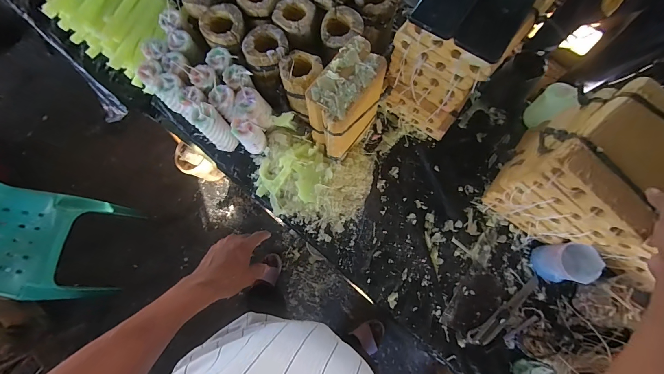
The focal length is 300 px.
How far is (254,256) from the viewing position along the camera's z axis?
4.761ft

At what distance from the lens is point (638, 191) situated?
0.423 metres

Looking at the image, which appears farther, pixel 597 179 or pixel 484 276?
pixel 484 276

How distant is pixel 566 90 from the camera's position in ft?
2.201

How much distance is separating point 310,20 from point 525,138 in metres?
0.561

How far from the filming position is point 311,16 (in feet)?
2.137

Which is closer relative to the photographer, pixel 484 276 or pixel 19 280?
pixel 484 276

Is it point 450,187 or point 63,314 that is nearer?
point 450,187

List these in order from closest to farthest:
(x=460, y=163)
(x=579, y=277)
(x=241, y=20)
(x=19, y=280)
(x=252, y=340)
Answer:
(x=252, y=340)
(x=579, y=277)
(x=241, y=20)
(x=460, y=163)
(x=19, y=280)

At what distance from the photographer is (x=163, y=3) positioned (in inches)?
29.39

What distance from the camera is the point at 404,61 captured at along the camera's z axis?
584 mm

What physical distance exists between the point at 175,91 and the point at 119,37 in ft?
0.822

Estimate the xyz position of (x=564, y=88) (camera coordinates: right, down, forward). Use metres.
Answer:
(0.519, -0.220, 0.670)

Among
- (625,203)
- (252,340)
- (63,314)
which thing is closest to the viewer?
(252,340)

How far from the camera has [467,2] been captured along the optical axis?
48.7 centimetres

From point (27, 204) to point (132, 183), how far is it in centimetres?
49.6

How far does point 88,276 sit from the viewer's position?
1263 mm

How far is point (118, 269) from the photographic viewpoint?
137.9cm

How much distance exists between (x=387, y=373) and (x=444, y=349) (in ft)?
2.766

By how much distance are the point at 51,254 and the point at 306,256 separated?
968mm

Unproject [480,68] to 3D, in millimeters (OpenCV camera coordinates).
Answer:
(242, -193, 488)

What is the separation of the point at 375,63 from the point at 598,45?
1.811m

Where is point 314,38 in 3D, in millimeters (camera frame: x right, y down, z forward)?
(-38, -328, 663)
